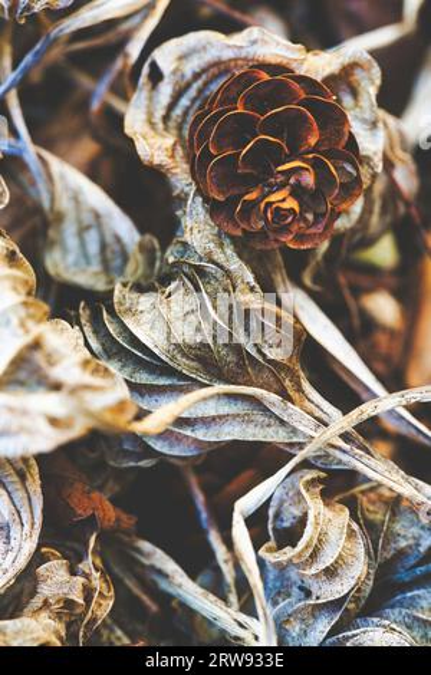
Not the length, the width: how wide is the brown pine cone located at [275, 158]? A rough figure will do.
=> about 5 cm
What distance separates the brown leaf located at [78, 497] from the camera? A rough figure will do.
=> about 34 cm
